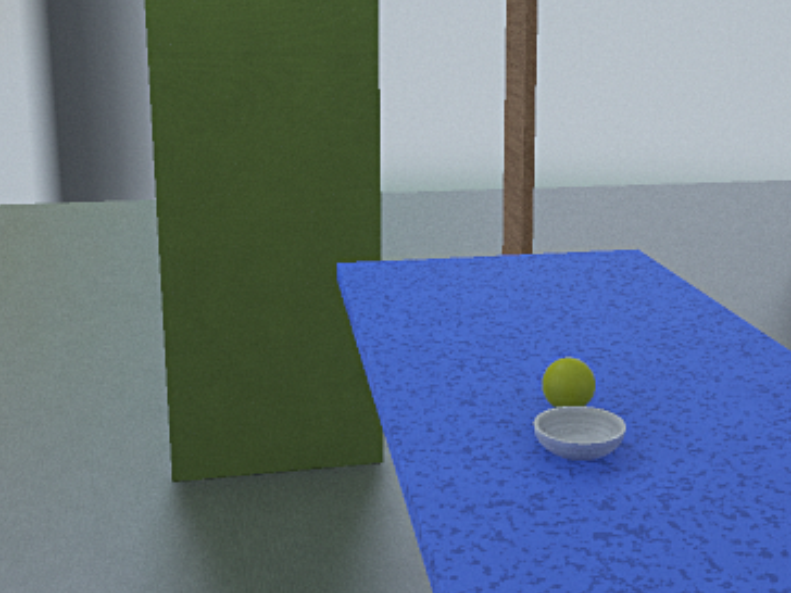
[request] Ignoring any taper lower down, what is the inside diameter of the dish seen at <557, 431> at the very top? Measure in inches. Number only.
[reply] 3
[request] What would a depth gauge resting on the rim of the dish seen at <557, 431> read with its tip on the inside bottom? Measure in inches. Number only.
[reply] 1
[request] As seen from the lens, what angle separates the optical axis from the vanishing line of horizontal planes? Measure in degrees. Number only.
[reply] 17
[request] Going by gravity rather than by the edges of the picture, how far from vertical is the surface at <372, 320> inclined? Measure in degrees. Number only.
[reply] 90
